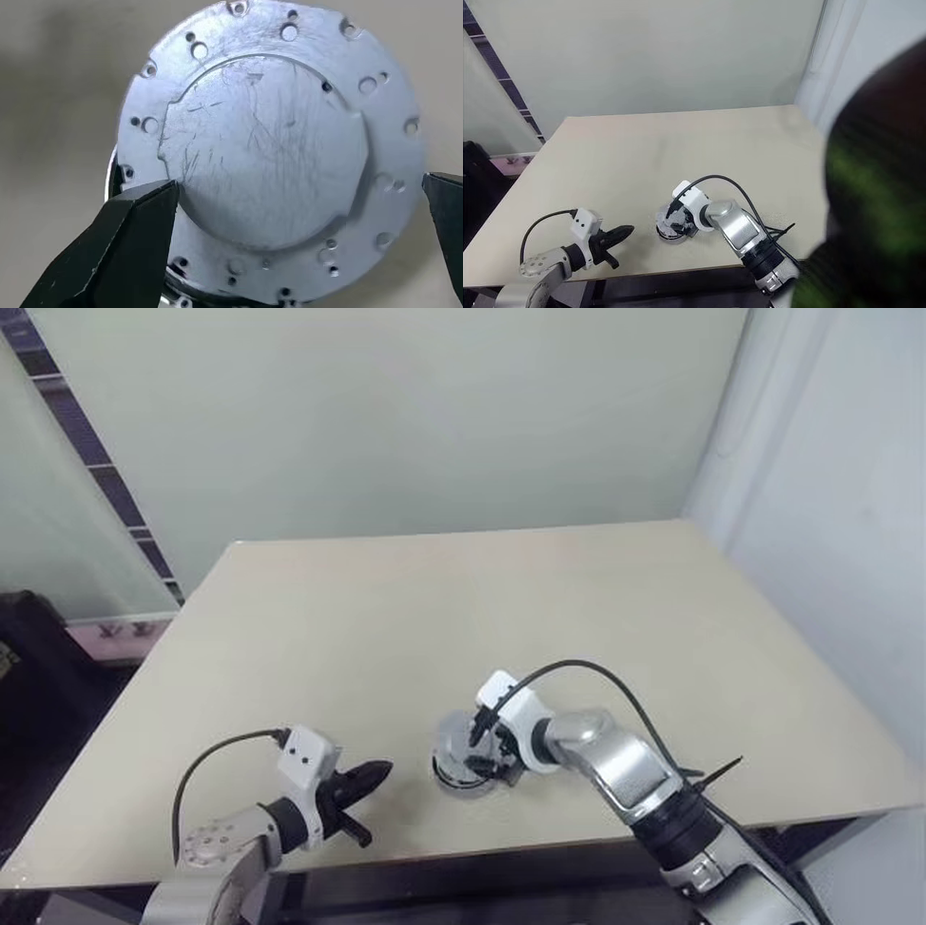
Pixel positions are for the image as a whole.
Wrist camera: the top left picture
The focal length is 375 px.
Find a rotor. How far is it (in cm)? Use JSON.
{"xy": [267, 153], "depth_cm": 9.7}
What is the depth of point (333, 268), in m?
0.102
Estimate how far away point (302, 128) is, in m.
0.096
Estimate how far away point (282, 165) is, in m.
0.097
